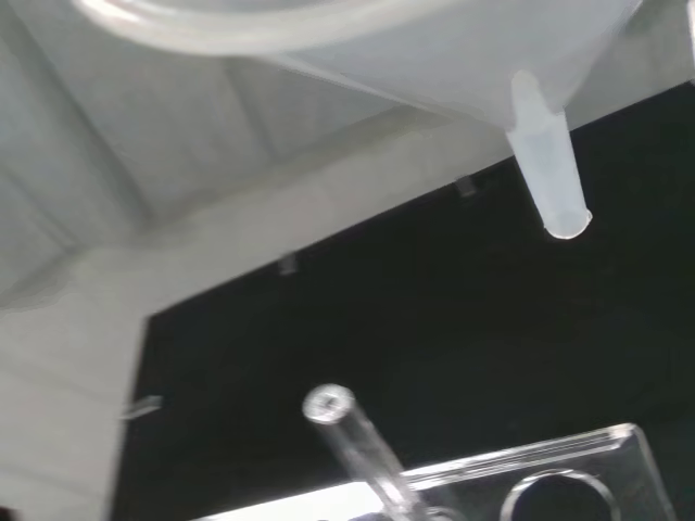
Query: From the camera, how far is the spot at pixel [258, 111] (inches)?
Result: Along the camera's viewing axis, the spot at pixel [258, 111] is 39.4in out.
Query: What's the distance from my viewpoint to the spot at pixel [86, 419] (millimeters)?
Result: The range from the camera to the spot at pixel [86, 419] is 1177mm.
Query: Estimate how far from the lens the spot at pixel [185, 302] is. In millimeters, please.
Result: From the lens, the spot at pixel [185, 302] is about 895mm away.
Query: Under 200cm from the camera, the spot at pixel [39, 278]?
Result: Yes
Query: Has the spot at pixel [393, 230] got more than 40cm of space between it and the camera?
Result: Yes
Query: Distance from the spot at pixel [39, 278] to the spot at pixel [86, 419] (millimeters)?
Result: In the real scene, the spot at pixel [86, 419] and the spot at pixel [39, 278] are separated by 267mm, point to point.
